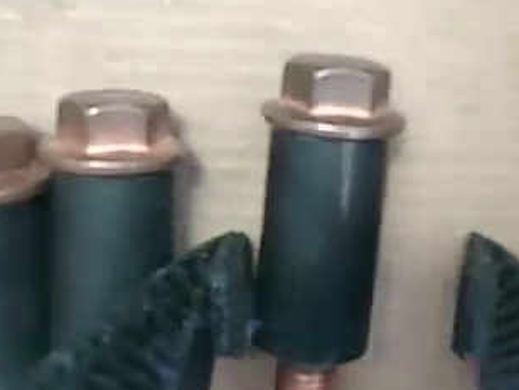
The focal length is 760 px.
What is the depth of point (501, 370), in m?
0.094
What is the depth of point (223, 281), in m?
0.107
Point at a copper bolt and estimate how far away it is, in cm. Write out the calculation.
Location: (113, 132)
Edges: (56, 132), (174, 132)
Span in the image = 174 - 56 = 118 px
Real span ≈ 1.7 cm
Distance = focal length × real span / span in the image = 760 × 1.7 / 118 = 10.9 cm
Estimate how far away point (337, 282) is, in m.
0.113
